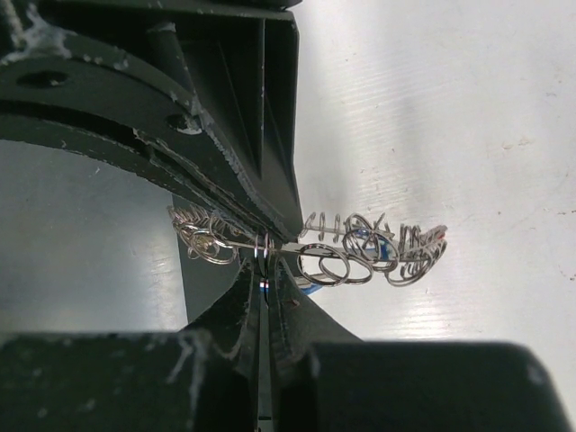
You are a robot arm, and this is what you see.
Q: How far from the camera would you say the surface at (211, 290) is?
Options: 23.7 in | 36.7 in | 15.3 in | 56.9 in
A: 15.3 in
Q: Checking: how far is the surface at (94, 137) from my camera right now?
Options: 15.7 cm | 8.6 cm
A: 8.6 cm
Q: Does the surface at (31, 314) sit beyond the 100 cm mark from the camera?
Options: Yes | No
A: No
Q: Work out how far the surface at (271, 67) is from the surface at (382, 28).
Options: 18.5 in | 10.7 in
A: 10.7 in
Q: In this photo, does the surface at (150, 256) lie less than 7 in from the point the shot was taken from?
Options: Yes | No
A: No
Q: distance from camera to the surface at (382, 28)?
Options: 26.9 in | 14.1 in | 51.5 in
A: 14.1 in
